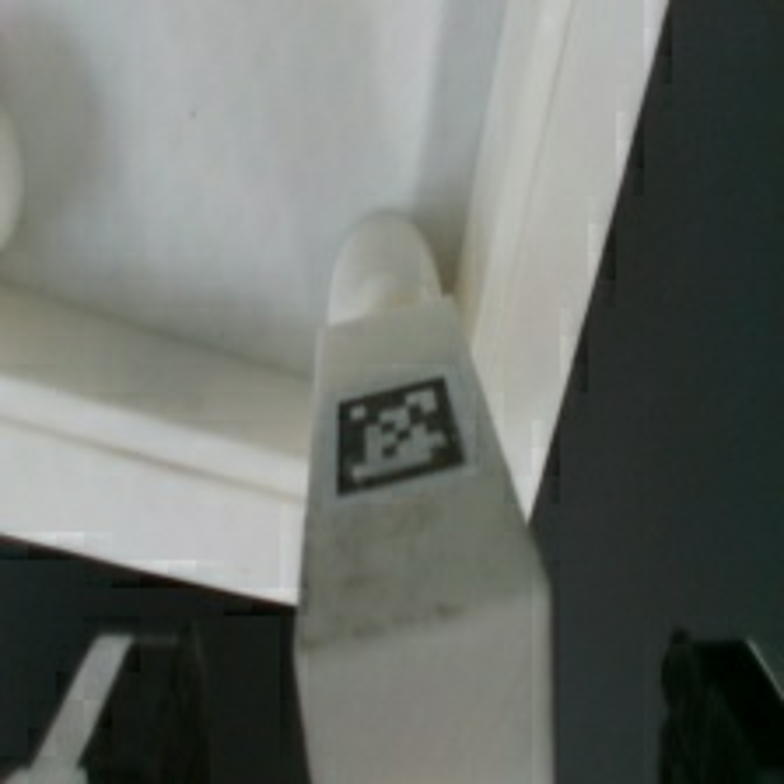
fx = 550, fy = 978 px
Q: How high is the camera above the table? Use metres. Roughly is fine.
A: 0.15
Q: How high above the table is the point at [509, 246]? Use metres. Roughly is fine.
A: 0.03
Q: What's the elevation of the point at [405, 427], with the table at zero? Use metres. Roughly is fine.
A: 0.07
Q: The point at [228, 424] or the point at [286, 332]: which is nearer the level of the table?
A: point at [286, 332]
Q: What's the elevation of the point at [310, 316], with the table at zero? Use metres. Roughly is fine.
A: 0.00
